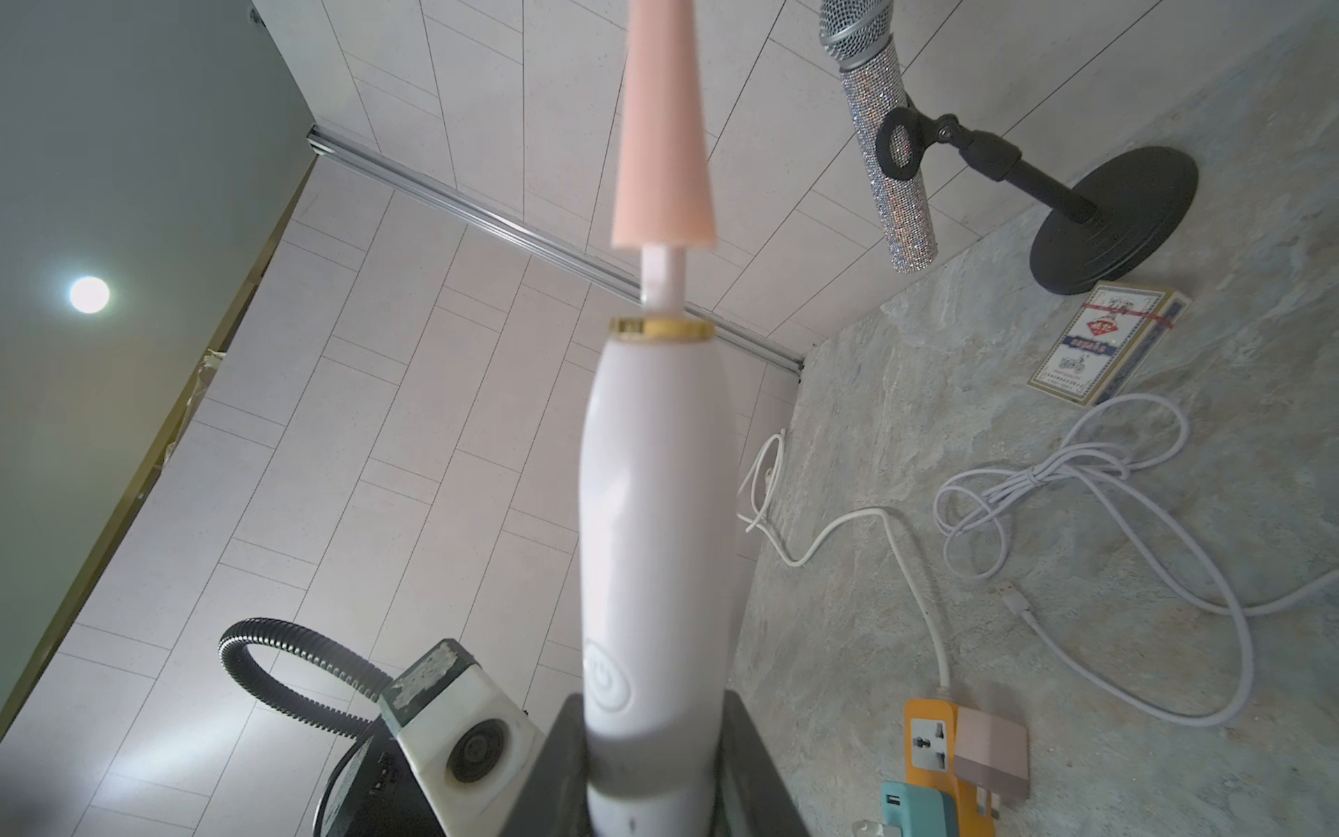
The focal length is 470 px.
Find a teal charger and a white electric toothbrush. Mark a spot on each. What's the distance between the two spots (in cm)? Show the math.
Teal charger: pixel (918, 809), depth ≈ 32.8 cm
White electric toothbrush: pixel (653, 754), depth ≈ 7.1 cm
Difference in the image plane ≈ 27.2 cm
Depth difference = 32.8 - 7.1 = 25.7 cm
Distance = √(difference in the image plane² + depth difference²) = √(27.2² + 25.7²) = 37.4 cm
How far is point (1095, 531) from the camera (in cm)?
34.3
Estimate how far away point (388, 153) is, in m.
0.811
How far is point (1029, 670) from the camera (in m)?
0.353
